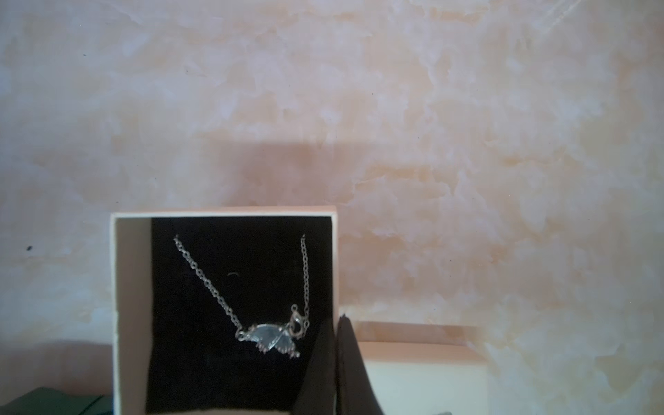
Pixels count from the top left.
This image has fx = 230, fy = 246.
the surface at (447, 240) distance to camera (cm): 17.9
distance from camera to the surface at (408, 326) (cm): 16.6
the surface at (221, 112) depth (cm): 17.5
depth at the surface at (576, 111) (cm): 21.3
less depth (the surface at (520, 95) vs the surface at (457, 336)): surface at (457, 336)
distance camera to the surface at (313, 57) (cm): 19.1
